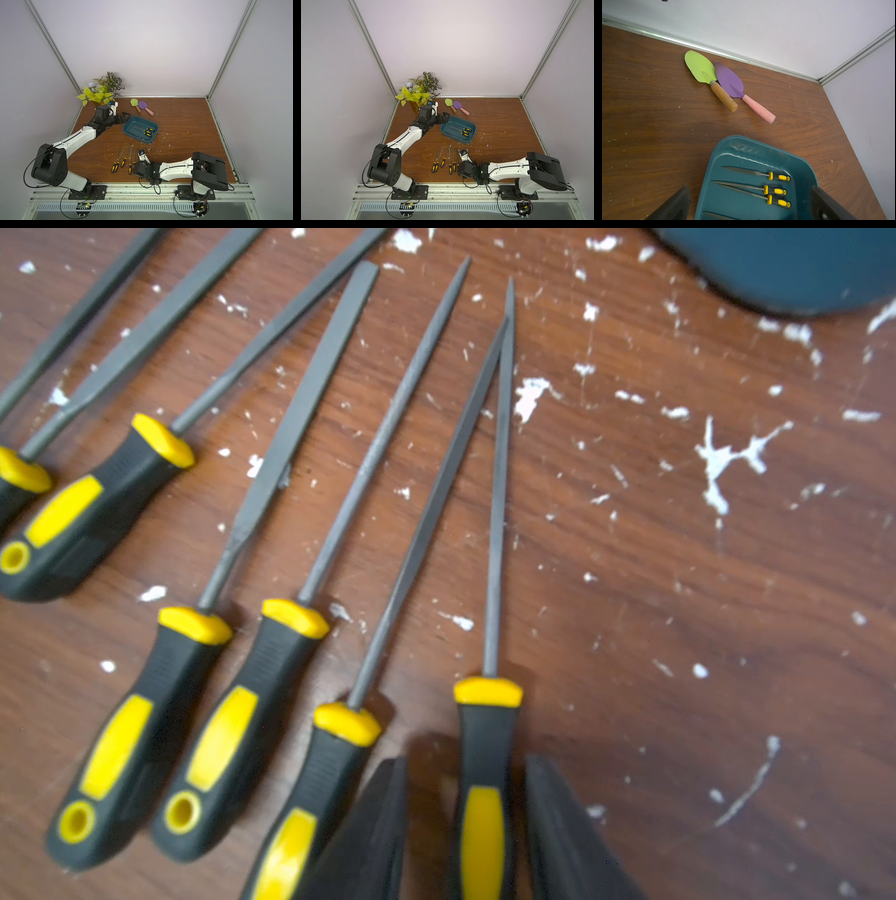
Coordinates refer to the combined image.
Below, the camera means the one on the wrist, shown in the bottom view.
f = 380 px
1. What's the camera's distance to the outermost file at x=494, y=576?
10.8 centimetres.
2. Distance of the spot at pixel x=478, y=632 from the lens?
10.8 centimetres.
3. Camera distance of the spot at pixel x=551, y=321?
12.4 centimetres.
4. What depth would a depth sensor at the camera report for the spot at pixel x=5, y=315?
13.7 centimetres.
